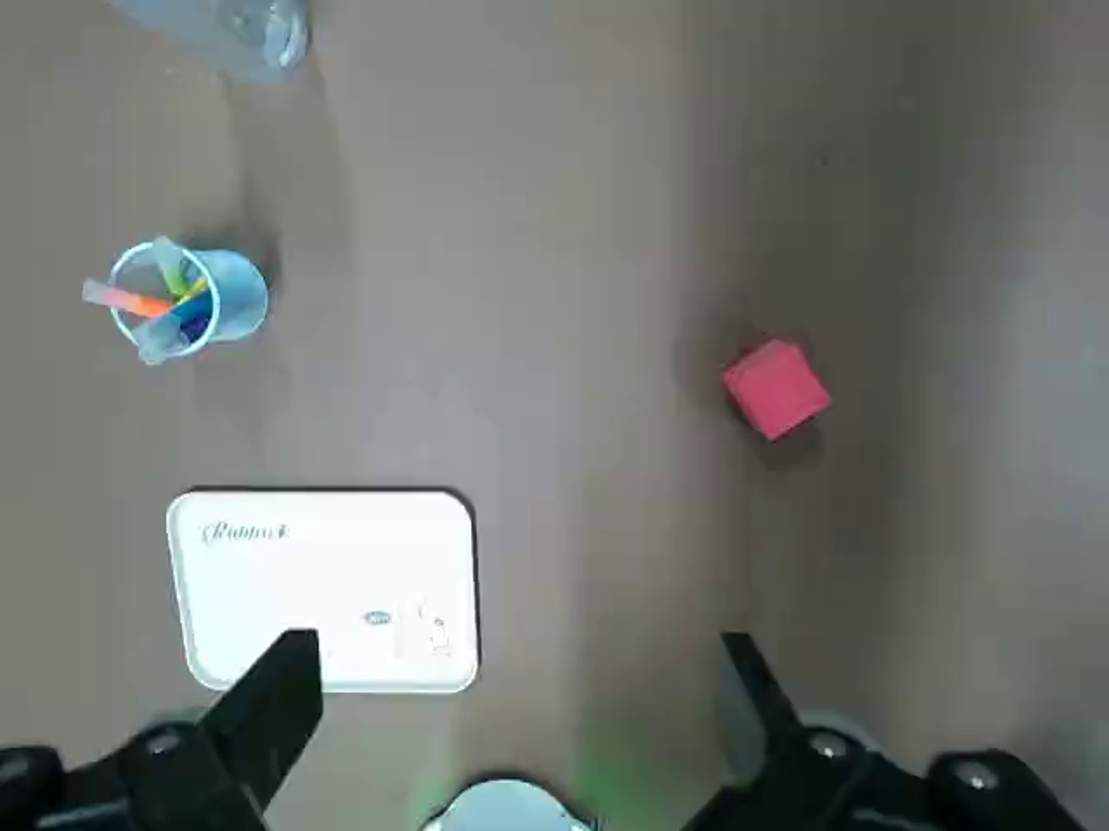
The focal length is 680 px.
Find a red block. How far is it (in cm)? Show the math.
Position in the image: (775, 388)
Endpoints: (753, 353), (799, 423)
Size in the image = sqrt((799 - 753)^2 + (423 - 353)^2) = 84 px
Physical size ≈ 7.1 cm
Depth = focal length * physical size / size in the image = 680 * 7.1 / 84 = 57.5 cm
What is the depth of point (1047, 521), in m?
0.646
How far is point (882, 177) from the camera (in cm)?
58.3
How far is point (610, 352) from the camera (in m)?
0.625
